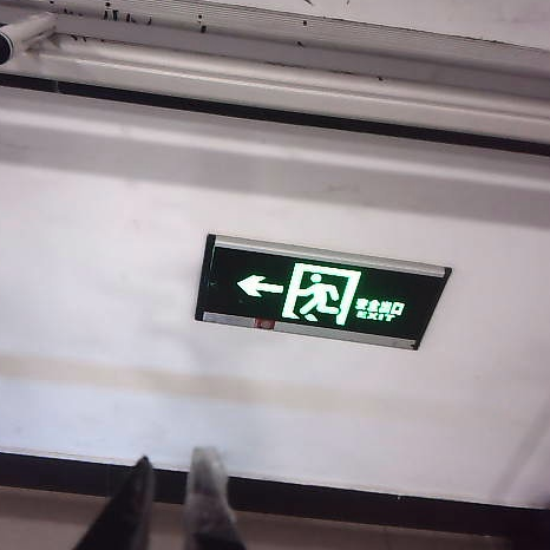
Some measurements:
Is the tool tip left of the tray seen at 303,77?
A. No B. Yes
B
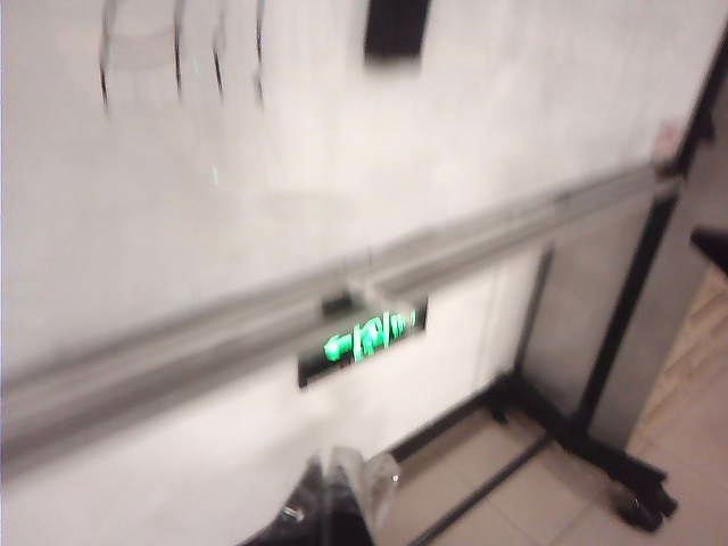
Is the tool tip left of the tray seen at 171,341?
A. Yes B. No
B
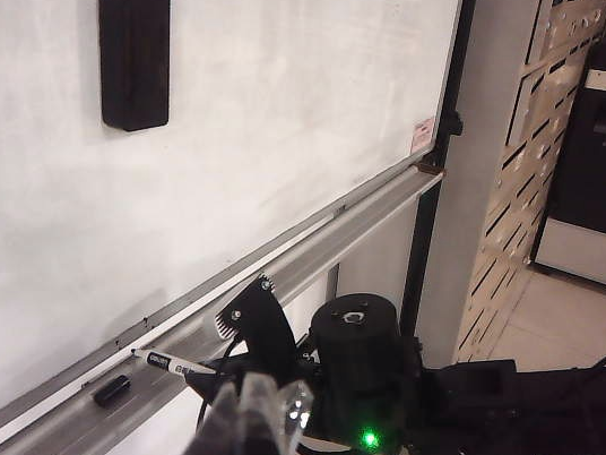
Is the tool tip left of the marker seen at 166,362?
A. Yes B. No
B
